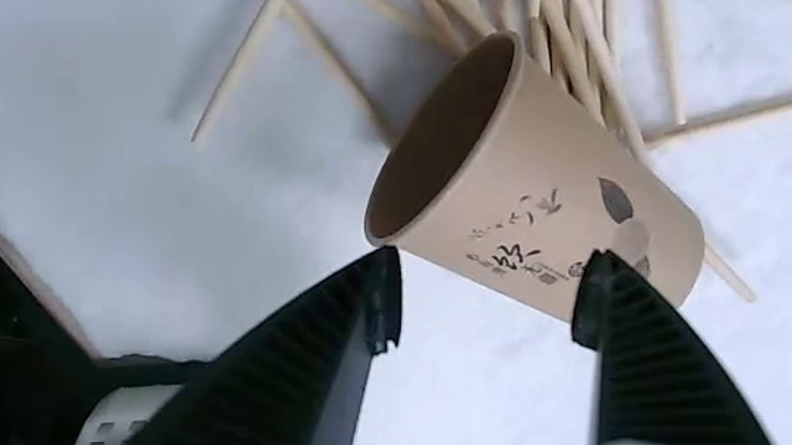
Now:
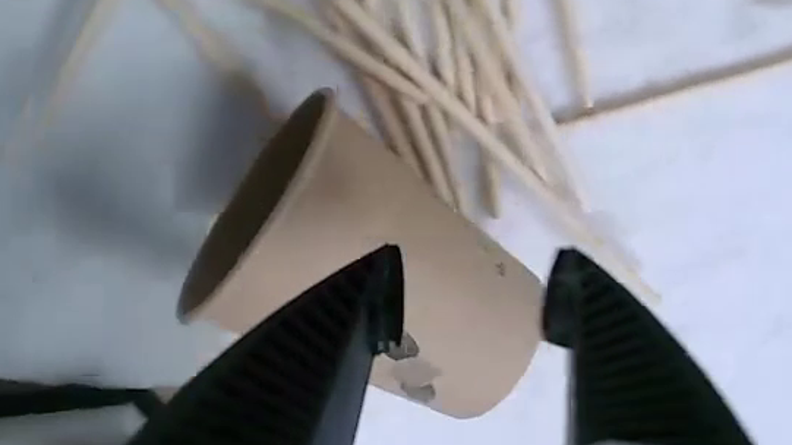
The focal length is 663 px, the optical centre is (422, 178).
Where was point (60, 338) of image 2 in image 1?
[193, 318]
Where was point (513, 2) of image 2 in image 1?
[615, 23]
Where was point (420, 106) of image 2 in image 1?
hidden
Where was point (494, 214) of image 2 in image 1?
hidden
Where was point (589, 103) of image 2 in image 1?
[682, 119]
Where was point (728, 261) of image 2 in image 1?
out of view
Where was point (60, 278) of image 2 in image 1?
[195, 267]
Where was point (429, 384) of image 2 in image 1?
moved
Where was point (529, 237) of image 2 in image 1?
hidden
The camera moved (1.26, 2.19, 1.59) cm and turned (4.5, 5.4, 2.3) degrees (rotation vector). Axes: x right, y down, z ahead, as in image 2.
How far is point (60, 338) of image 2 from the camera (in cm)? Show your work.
Match in image 1: (193, 318)
Lens distortion: small
With the camera's turn undone = (193, 318) rotated by (-4.5, -5.4, -2.3) degrees = (122, 391)
Shift in x = 122 - 60 = 62 px
Pixels from centre = 122 - 422 = -300 px
Depth = (focal length · move right - pixels from centre · move ahead) / shift = (663 · 1.26 - (-300) · 1.59) / 62 = (835.38 - (-477)) / 62 = 1312.38 / 62 = 21.2 cm
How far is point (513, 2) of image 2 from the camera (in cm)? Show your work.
Match in image 1: (615, 23)
Lens distortion: small
With the camera's turn undone = (615, 23) rotated by (-4.5, -5.4, -2.3) degrees = (541, 74)
Shift in y = 74 - 2 = 72 px
Pixels from centre = 74 - 178 = -104 px
Depth = (focal length · move down - pixels from centre · move ahead) / shift = (663 · 2.19 - (-104) · 1.59) / 72 = (1451.97 - (-165.36)) / 72 = 1617.33 / 72 = 22.5 cm
